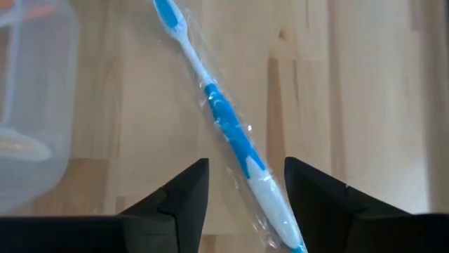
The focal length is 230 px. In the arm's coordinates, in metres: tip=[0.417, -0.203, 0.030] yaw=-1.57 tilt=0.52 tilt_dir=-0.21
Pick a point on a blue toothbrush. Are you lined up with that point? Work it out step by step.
Blue toothbrush: at (228, 130)
Going straight down, the gripper lands at: (240, 163)
Gap right in the image ≈ -0.008 m
Gap up in the image ≈ 0.020 m
Image right, in the arm's axes = (cos(yaw), sin(yaw)) = (cos(-1.57), sin(-1.57)) = (0.001, -1.000)
Image up, in the arm's axes = (-sin(yaw), cos(yaw)) = (1.000, 0.001)
Move = gap right · image right + gap up · image up = -0.008 · (0.001, -1.000) + 0.020 · (1.000, 0.001) = (0.020, 0.008) m
Goal = tip + move = (0.417, -0.203) + (0.020, 0.008) = (0.437, -0.195) m
Length of the move = √(0.020² + 0.008²) = 0.022 m
Lined up (within 0.02 m)? 0.022 ≥ 0.02, so no
